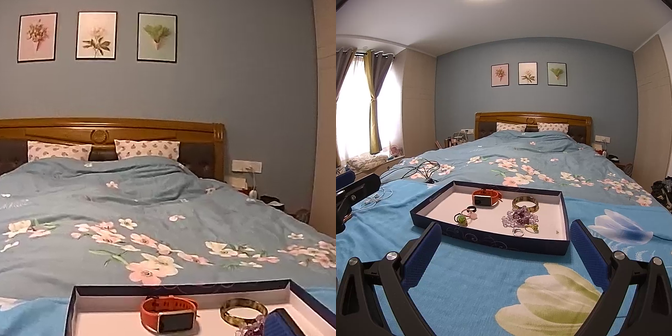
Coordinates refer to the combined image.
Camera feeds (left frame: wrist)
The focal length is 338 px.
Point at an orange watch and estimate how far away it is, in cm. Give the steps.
Position in the image: (170, 313)
Endpoints: (140, 316), (197, 312)
Apparent size = √((197 - 140)² + (316 - 312)²) = 57 px
Physical size ≈ 6.4 cm
Depth = focal length × physical size / apparent size = 338 × 6.4 / 57 = 38.0 cm
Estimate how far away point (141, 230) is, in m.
1.031
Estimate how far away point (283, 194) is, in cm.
254.5
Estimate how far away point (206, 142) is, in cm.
233.2
